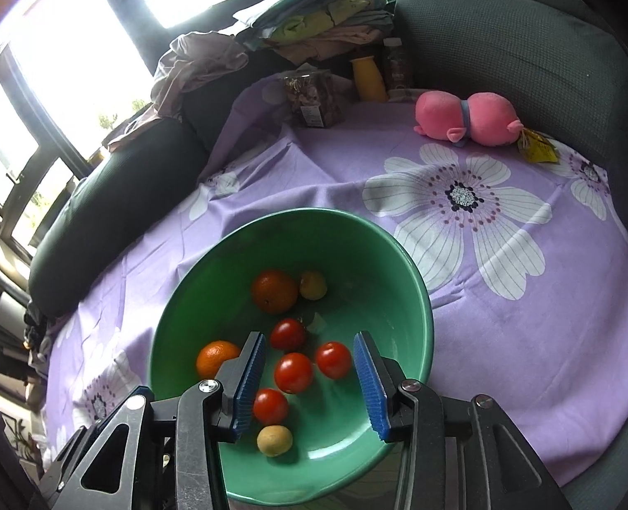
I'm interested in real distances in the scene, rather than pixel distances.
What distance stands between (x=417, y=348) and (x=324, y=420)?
0.320 ft

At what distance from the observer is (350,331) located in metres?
0.197

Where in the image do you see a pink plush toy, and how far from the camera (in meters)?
(465, 118), 0.291 meters

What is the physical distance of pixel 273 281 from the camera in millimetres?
216

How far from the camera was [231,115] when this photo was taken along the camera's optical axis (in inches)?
18.15

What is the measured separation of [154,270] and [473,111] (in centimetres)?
56.5

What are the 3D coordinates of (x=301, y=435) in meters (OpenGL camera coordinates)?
(-0.010, -0.135, -0.157)

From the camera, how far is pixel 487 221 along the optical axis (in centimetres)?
22.9

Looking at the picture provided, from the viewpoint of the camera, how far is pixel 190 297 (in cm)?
20.5

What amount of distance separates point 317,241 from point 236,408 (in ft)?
0.493

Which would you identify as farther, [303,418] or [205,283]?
[205,283]

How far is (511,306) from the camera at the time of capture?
0.545 feet

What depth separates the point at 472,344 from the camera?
0.161 meters

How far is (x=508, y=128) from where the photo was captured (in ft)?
0.823

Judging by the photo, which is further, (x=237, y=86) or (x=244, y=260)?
(x=237, y=86)

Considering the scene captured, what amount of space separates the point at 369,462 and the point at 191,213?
0.462 meters

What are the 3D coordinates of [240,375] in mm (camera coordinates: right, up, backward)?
(-27, -43, -82)

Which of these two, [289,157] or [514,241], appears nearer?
[514,241]
